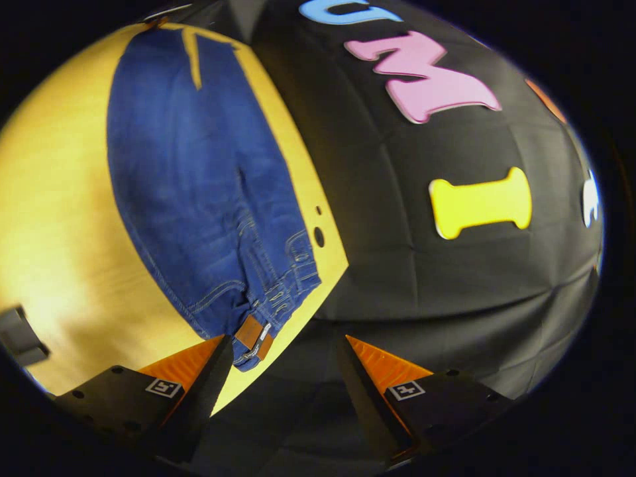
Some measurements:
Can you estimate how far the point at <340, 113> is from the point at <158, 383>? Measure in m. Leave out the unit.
0.664
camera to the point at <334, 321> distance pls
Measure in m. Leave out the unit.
0.696
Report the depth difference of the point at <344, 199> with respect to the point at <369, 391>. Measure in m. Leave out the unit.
0.541
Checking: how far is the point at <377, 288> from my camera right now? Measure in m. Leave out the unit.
0.653
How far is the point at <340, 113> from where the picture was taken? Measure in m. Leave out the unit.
0.500
